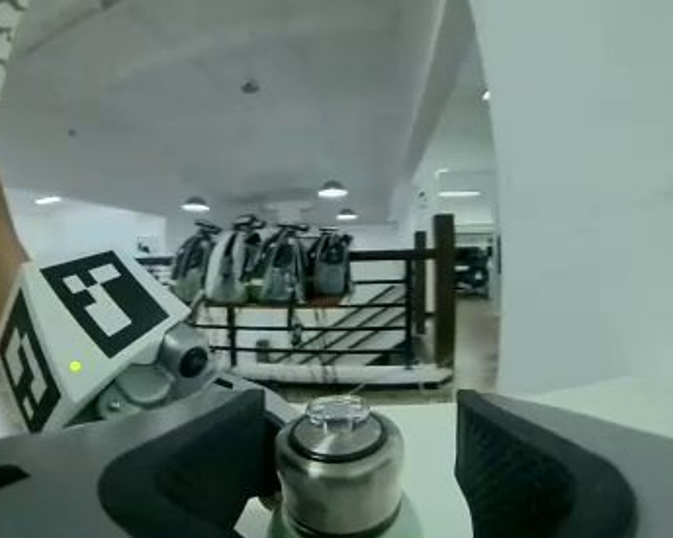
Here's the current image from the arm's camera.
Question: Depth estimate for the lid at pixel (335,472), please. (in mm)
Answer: 91 mm.

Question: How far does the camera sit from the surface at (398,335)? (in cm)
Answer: 235.3 cm.

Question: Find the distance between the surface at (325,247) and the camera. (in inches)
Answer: 75.2 in.

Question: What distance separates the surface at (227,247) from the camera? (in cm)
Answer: 158.1 cm.

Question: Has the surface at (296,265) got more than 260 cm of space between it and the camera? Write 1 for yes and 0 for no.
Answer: 0

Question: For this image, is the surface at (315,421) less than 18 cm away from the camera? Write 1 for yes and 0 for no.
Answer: 1

